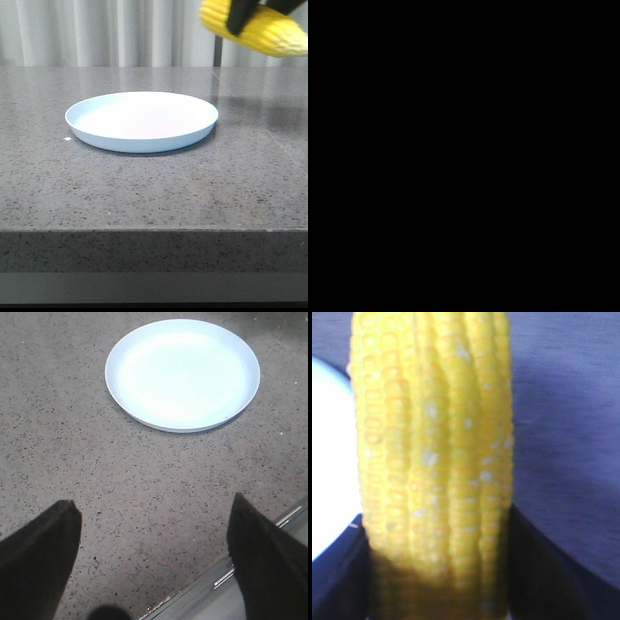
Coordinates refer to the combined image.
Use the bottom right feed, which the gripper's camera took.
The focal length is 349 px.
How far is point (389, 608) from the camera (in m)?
0.08
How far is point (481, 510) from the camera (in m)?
0.09
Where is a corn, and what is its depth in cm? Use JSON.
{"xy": [432, 442], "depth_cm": 8.4}
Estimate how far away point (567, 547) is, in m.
0.23
